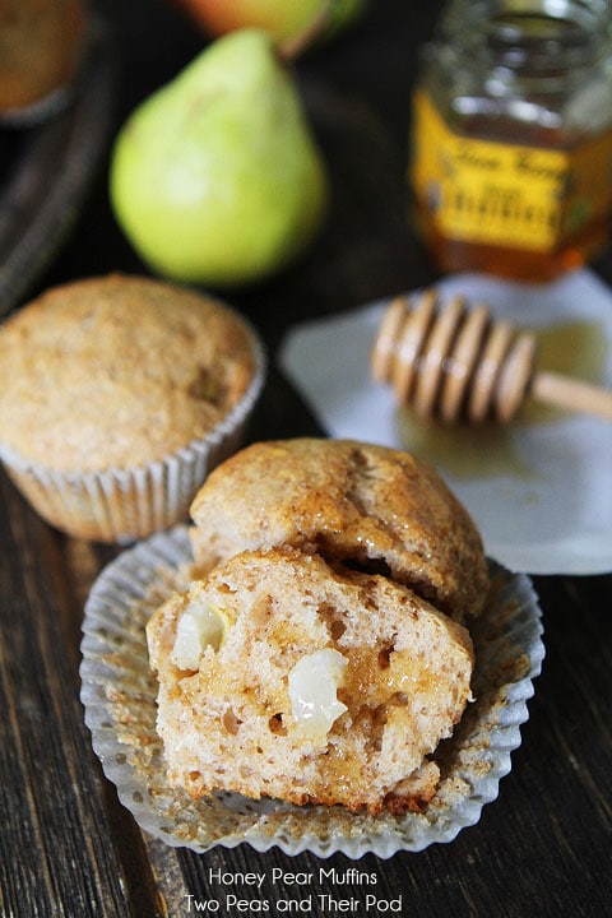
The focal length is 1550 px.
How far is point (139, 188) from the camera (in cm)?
48.3
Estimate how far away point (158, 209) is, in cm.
48.1
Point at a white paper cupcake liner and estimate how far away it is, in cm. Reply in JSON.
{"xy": [279, 821], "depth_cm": 34.4}
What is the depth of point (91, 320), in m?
0.424
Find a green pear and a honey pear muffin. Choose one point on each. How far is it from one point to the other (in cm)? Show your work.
Green pear: at (219, 167), depth ≈ 47.0 cm
Honey pear muffin: at (307, 684), depth ≈ 33.5 cm
Difference across the image ≈ 13.9 cm
Depth difference = 47.0 - 33.5 = 13.5 cm
Total distance = √(difference across the image² + depth difference²) = √(13.9² + 13.5²) = 19.4 cm
